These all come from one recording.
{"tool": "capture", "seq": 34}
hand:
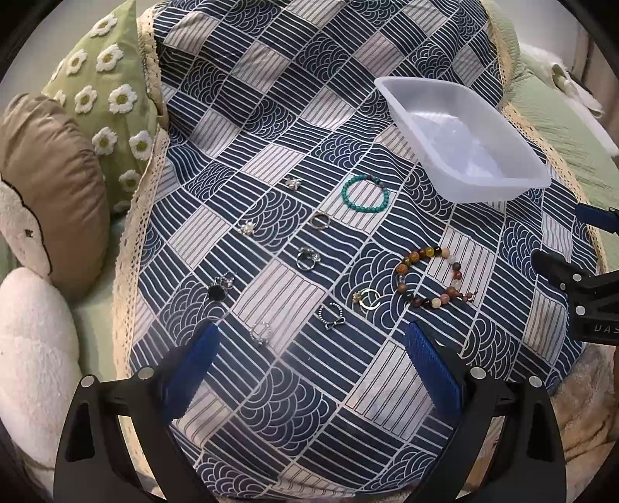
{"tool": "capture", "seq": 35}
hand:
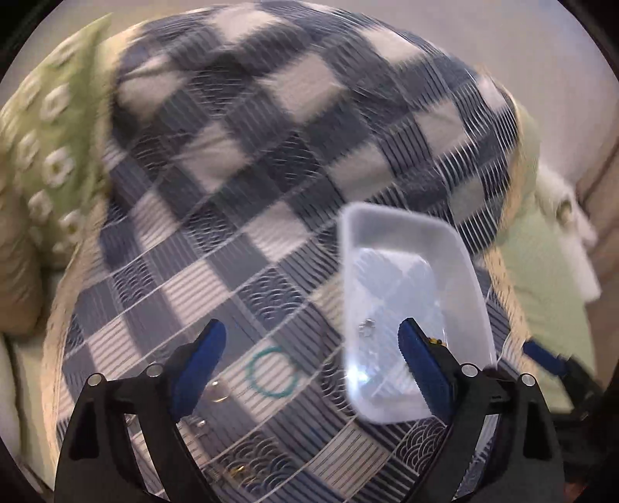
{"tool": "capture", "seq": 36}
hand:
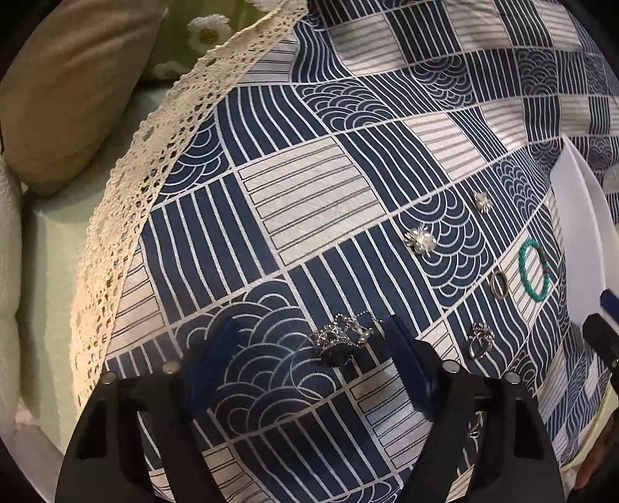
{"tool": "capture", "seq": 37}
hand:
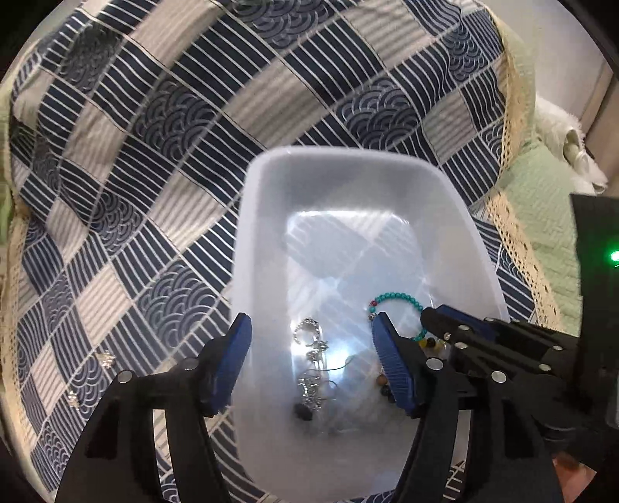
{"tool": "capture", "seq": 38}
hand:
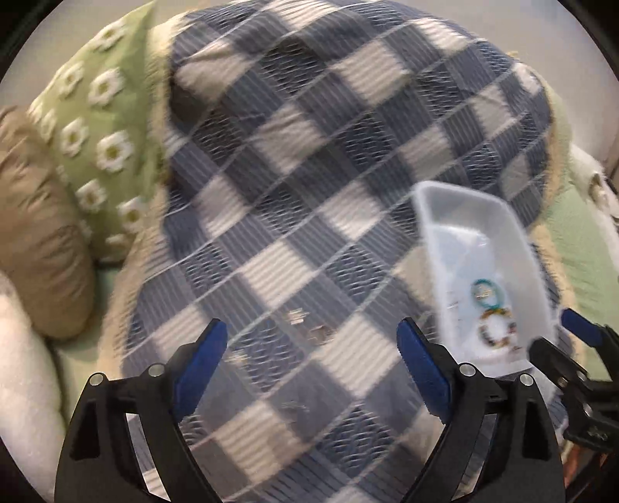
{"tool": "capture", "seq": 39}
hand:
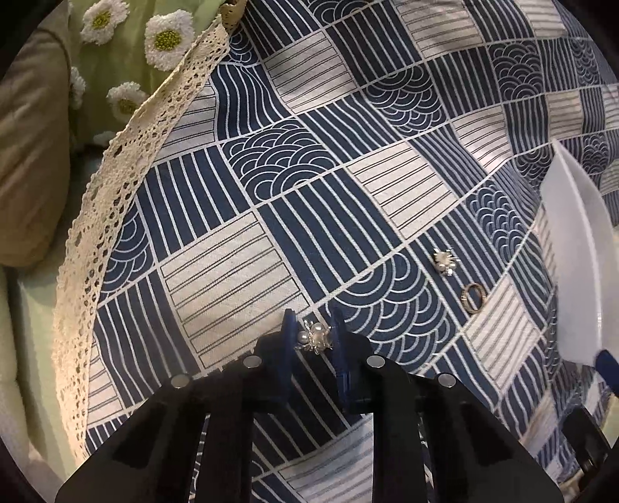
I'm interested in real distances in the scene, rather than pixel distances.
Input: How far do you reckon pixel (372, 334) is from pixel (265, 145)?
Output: 15.8 cm
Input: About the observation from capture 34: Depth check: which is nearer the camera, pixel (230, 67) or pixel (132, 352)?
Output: pixel (132, 352)
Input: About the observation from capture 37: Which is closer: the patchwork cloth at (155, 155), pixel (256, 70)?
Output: pixel (256, 70)
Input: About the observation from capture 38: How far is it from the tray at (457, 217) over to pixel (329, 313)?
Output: 27.8 cm
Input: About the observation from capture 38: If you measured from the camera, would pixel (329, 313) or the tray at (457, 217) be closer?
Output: pixel (329, 313)
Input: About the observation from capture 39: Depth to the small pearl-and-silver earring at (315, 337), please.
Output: 12.7 cm
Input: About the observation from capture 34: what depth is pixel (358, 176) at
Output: 29.1 cm
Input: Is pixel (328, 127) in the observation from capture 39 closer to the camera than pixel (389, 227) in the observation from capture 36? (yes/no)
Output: no
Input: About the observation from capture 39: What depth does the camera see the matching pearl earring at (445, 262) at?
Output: 14.2 cm
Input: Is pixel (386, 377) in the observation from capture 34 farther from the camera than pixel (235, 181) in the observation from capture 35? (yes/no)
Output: no
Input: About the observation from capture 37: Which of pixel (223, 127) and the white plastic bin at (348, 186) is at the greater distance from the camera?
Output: the white plastic bin at (348, 186)
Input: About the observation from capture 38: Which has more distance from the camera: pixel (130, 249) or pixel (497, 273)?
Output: pixel (497, 273)
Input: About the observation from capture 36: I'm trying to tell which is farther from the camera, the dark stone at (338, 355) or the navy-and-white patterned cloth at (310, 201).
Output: the navy-and-white patterned cloth
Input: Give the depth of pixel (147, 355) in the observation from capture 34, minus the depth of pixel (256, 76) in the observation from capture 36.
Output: 7.0 cm
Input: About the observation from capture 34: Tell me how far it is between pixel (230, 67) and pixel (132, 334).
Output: 41.7 cm
